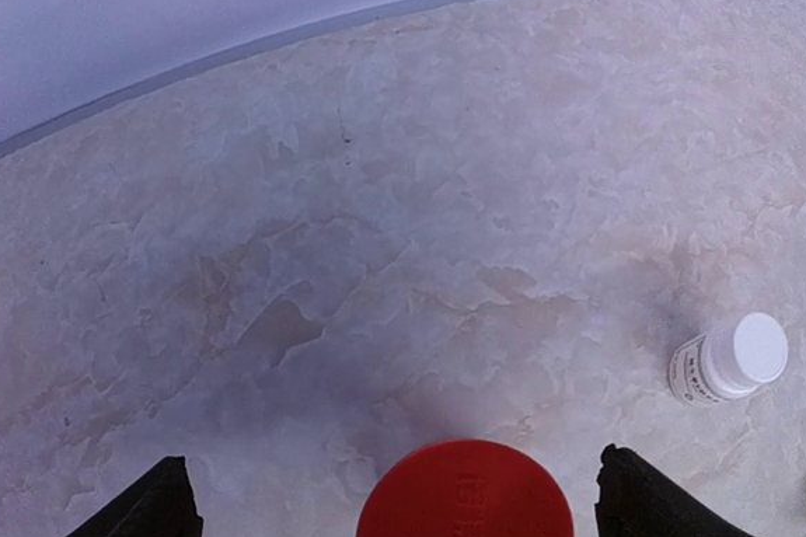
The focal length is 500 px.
(1) Which direction should a lid resting on the red cap at 464,506 be shifted in the image to cover the small white-capped bottle at 739,358 instead, left or right? Answer in JSON.
Solution: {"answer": "right"}
(2) Suppose the lens is sharp at the distance of the small white-capped bottle at 739,358. Is the red cap at 464,506 blurry from being in front of the focus or behind the focus? Answer in JSON.
Solution: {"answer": "in front of the focus"}
(3) A pointer held at the small white-capped bottle at 739,358 should indicate the red cap at 464,506. Which way in the image does it aim horizontally, right or left? Answer in JSON.
Solution: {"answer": "left"}
